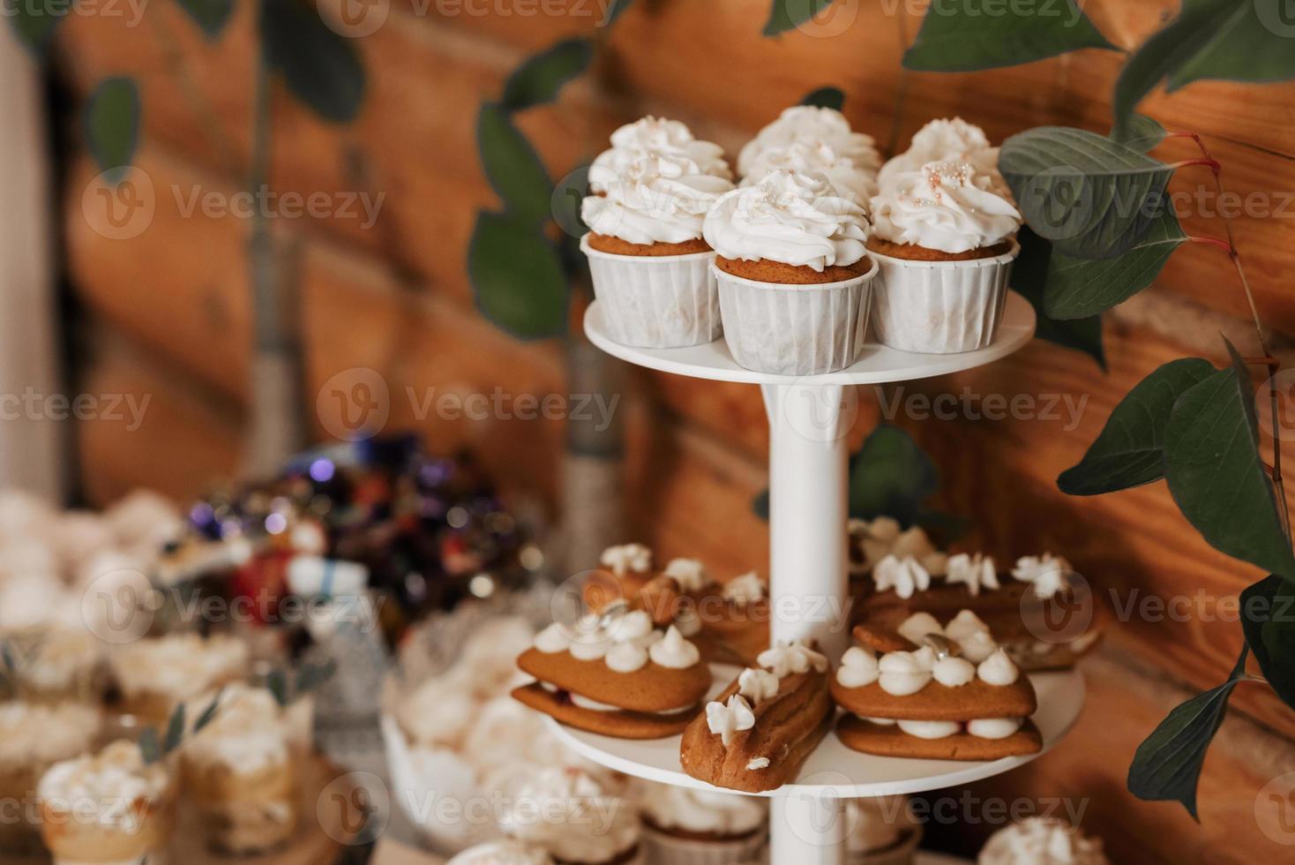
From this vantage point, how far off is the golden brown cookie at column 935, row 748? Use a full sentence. The photo places the golden brown cookie at column 935, row 748 at a depth of 83.4 centimeters.
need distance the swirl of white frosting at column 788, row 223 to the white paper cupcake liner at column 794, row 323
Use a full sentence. Going straight from the swirl of white frosting at column 788, row 223 to the white paper cupcake liner at column 794, row 323 covers 3.9 centimeters.
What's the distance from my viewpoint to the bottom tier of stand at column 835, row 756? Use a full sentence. The distance between the lens and the bottom tier of stand at column 835, row 756 is 84.2 centimeters.
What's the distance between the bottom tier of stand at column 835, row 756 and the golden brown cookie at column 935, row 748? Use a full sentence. The bottom tier of stand at column 835, row 756 and the golden brown cookie at column 935, row 748 sit about 4.2 centimeters from each other.
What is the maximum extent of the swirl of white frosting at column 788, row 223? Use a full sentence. The span of the swirl of white frosting at column 788, row 223 along its longest direction is 6.5 centimeters.
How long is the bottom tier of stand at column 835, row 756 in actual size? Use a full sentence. At full length, the bottom tier of stand at column 835, row 756 measures close to 21.2 centimeters.
